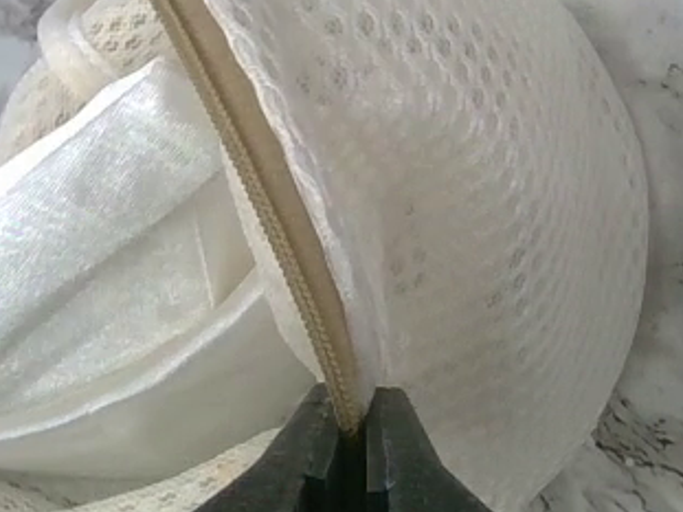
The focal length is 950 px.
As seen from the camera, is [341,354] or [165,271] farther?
[165,271]

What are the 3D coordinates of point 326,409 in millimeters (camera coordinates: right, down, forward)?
(-2, 21, 130)

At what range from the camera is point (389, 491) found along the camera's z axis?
0.321 feet

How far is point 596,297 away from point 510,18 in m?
0.053

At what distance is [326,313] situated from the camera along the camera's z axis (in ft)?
0.422

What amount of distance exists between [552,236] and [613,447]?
91 mm

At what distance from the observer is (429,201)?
148mm

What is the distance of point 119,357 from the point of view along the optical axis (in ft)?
0.524

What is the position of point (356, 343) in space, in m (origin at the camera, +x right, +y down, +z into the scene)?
(0.002, 0.012, 0.132)

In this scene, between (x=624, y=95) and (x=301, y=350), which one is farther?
(x=624, y=95)

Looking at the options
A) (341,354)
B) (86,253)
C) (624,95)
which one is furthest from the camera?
(624,95)

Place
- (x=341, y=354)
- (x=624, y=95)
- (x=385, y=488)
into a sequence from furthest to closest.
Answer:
(x=624, y=95) → (x=341, y=354) → (x=385, y=488)

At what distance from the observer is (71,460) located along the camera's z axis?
16.9 cm

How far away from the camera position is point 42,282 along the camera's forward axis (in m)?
0.151

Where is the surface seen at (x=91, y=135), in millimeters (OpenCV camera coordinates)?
(-37, -18, 144)

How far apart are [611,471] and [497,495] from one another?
0.071 meters

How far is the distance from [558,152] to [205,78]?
6.5 centimetres

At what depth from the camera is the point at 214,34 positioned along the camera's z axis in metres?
0.133

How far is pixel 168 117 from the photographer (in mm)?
143

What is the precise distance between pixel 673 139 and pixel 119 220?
0.418 ft

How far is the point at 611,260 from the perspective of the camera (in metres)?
0.177

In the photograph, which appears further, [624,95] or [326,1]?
[624,95]

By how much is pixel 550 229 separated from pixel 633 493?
0.097 m
